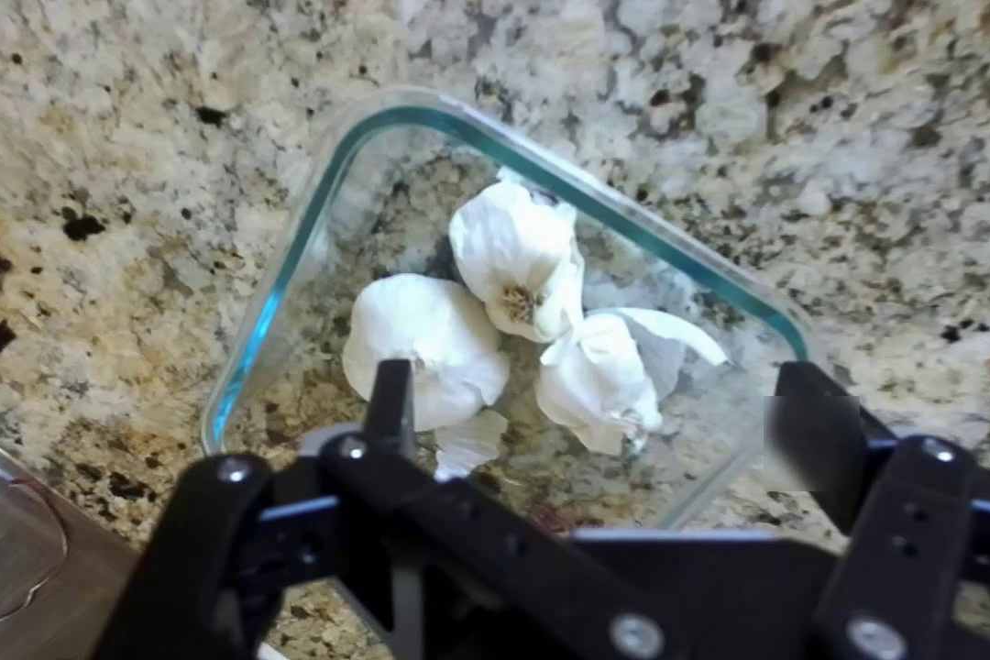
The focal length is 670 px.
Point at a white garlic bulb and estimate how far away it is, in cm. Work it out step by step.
Location: (419, 322)
Opposite edges: (353, 306), (499, 394)
Size in pixels = √((499 − 353)² + (394 − 306)²) = 170 px
Physical size ≈ 6.6 cm
Distance from the camera = focal length × physical size / size in pixels = 670 × 6.6 / 170 = 26.0 cm
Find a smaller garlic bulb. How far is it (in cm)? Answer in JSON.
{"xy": [610, 365], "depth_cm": 21.9}
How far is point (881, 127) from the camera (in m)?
0.223
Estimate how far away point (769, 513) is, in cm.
30.7
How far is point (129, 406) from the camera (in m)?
0.316
